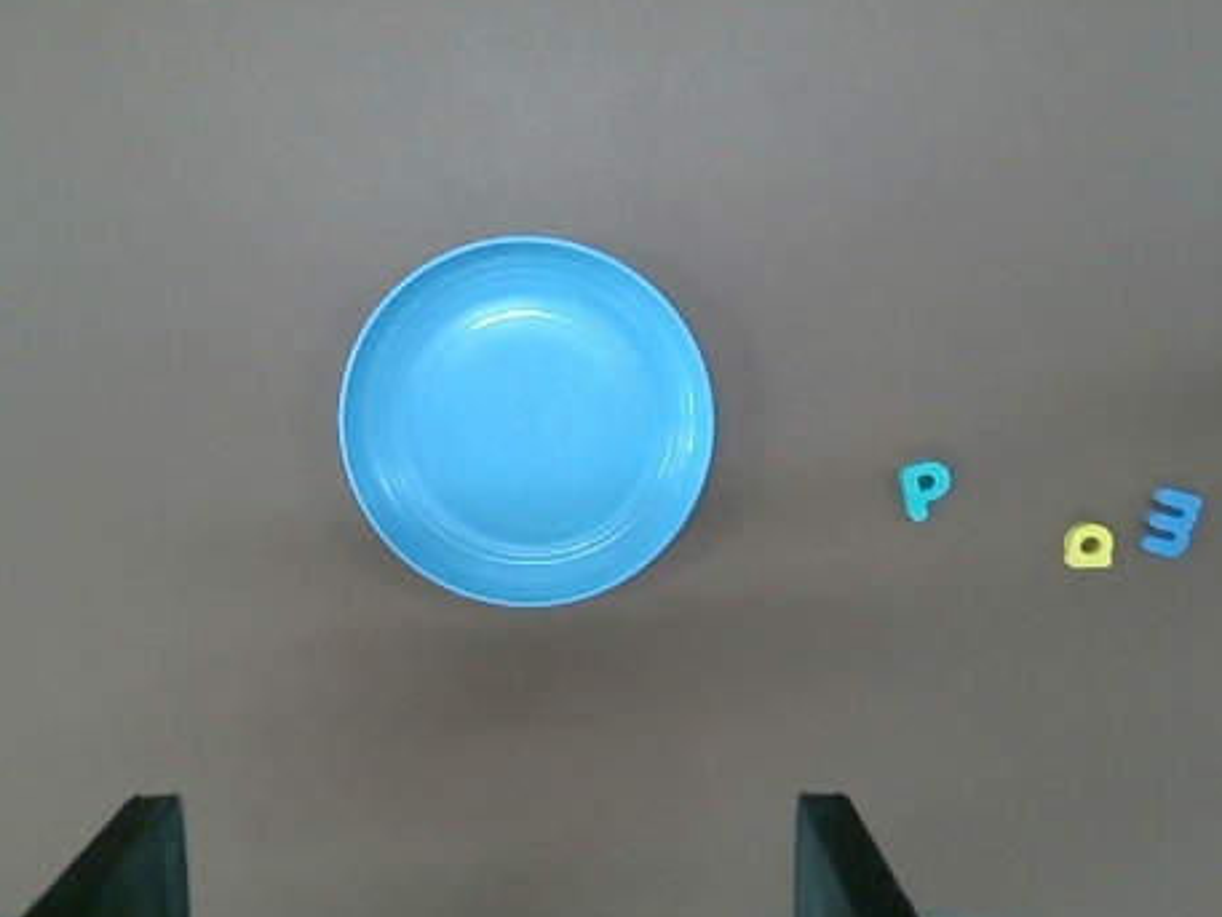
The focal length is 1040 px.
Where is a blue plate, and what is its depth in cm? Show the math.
Position in the image: (525, 421)
Endpoints: (340, 422), (712, 422)
Apparent size = 712 − 340 = 372 px
True size ≈ 19.7 cm
Distance = focal length × true size / apparent size = 1040 × 19.7 / 372 = 55.1 cm
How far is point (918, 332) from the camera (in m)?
0.562
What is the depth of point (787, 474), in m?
0.574
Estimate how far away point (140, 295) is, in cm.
56.4
